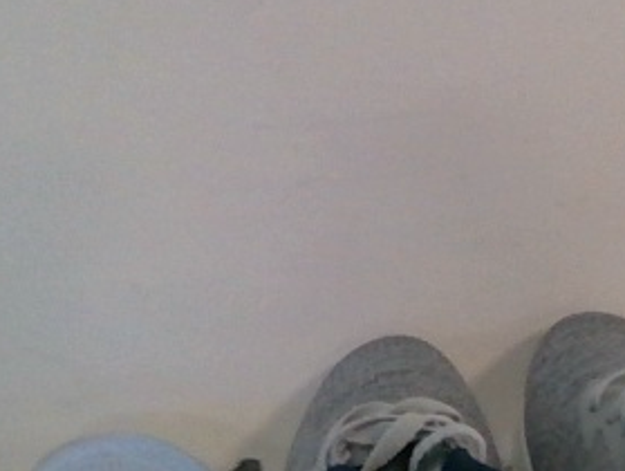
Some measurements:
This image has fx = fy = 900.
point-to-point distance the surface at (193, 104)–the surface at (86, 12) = 2 in
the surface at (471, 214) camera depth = 14 in
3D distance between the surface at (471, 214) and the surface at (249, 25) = 4 in
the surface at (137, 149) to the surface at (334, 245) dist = 3 in
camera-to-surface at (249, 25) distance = 13 in
